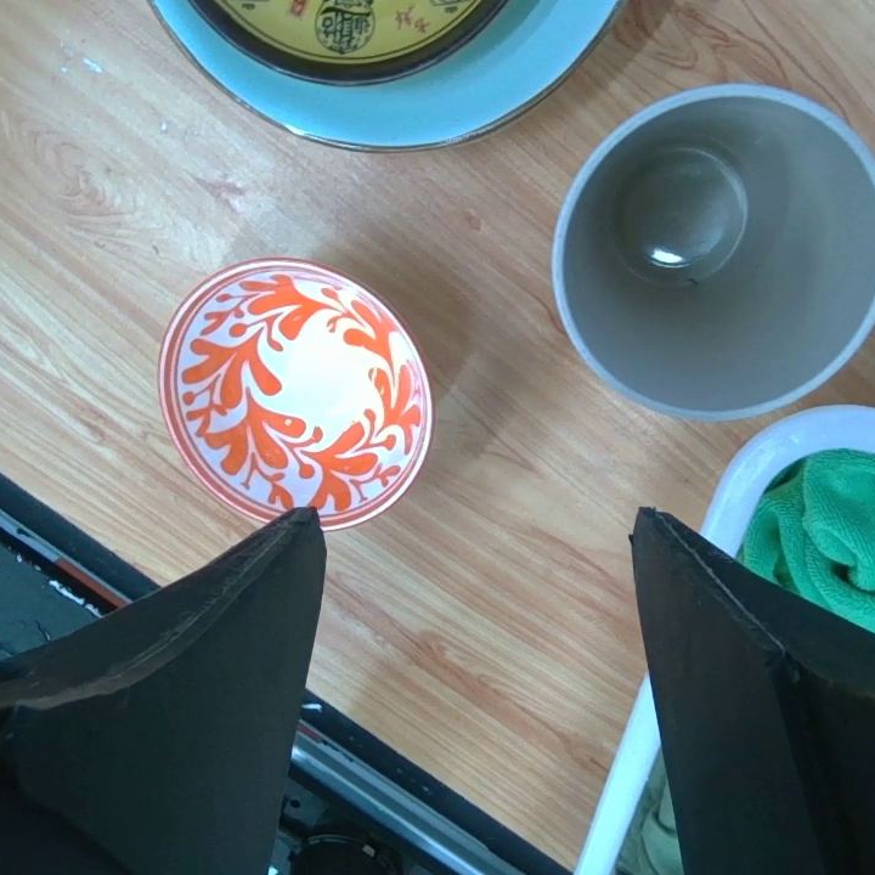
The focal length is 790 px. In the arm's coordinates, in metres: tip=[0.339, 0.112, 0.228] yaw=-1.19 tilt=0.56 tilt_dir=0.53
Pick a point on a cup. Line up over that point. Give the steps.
Cup: pixel (728, 229)
Going straight down, the gripper lands at: (527, 322)
Gap right in the image ≈ 0.083 m
Gap up in the image ≈ 0.041 m
Image right, in the arm's axes = (cos(yaw), sin(yaw)) = (cos(-1.19), sin(-1.19)) = (0.372, -0.928)
Image up, in the arm's axes = (-sin(yaw), cos(yaw)) = (0.928, 0.372)
Move = gap right × image right + gap up × image up = 0.083 × (0.372, -0.928) + 0.041 × (0.928, 0.372) = (0.069, -0.062) m
New position = tip + move = (0.339, 0.112) + (0.069, -0.062) = (0.408, 0.050) m
Distance to move = √(0.069² + (-0.062)²) = 0.093 m
Lined up before moving (within 0.02 m)? 0.093 ≥ 0.02, so no
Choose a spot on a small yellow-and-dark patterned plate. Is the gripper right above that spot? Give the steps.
Small yellow-and-dark patterned plate: pixel (334, 40)
Going straight down, the gripper lands at: (527, 322)
Gap right in the image ≈ -0.070 m
Gap up in the image ≈ 0.112 m
Image right, in the arm's axes = (cos(yaw), sin(yaw)) = (cos(-1.19), sin(-1.19)) = (0.372, -0.928)
Image up, in the arm's axes = (-sin(yaw), cos(yaw)) = (0.928, 0.372)
Move = gap right × image right + gap up × image up = -0.070 × (0.372, -0.928) + 0.112 × (0.928, 0.372) = (0.078, 0.107) m
New position = tip + move = (0.339, 0.112) + (0.078, 0.107) = (0.417, 0.219) m
Distance to move = √(0.078² + 0.107²) = 0.132 m
Lined up (within 0.02 m)? 0.132 ≥ 0.02, so no
